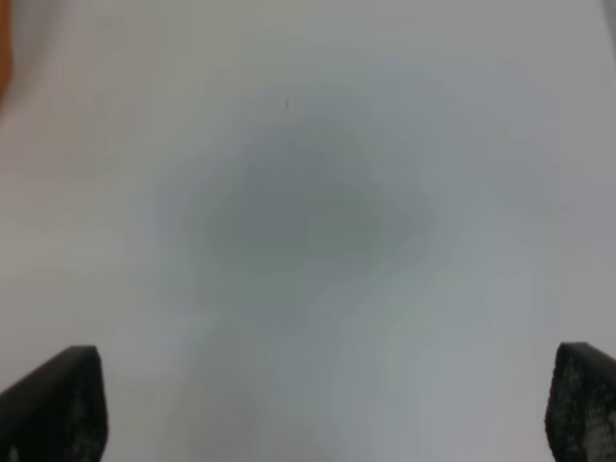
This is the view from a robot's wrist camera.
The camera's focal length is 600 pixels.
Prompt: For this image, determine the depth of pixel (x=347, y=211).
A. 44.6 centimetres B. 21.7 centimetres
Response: A. 44.6 centimetres

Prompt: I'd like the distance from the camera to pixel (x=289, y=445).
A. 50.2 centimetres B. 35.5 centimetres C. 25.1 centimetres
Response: B. 35.5 centimetres

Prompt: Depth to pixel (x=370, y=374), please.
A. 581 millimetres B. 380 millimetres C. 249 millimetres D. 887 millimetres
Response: B. 380 millimetres

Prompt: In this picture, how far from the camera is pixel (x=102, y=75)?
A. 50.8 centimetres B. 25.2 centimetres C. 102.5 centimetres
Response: A. 50.8 centimetres

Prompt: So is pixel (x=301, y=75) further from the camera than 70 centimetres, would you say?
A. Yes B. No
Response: B. No

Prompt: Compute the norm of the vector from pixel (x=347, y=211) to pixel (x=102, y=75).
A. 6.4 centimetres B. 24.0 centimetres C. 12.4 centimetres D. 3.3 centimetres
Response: B. 24.0 centimetres

